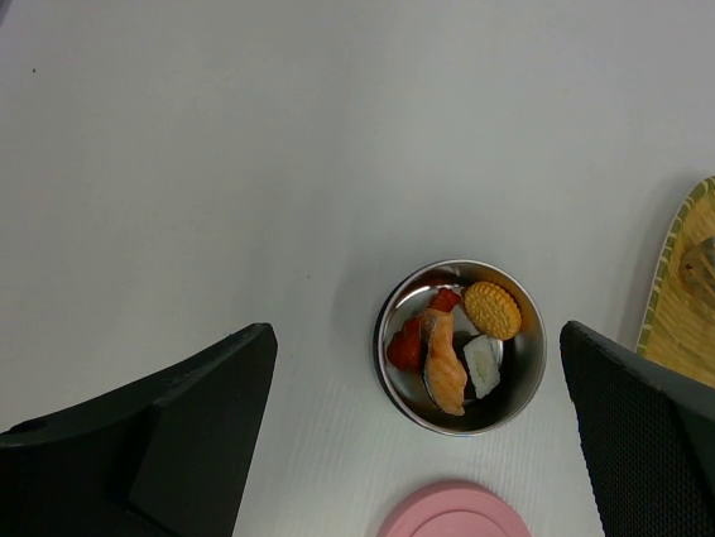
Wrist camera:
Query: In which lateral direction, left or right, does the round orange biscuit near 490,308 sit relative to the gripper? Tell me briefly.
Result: The lateral correction needed for the round orange biscuit near 490,308 is to the right.
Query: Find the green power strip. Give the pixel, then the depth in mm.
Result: No green power strip in view, so I can't say.
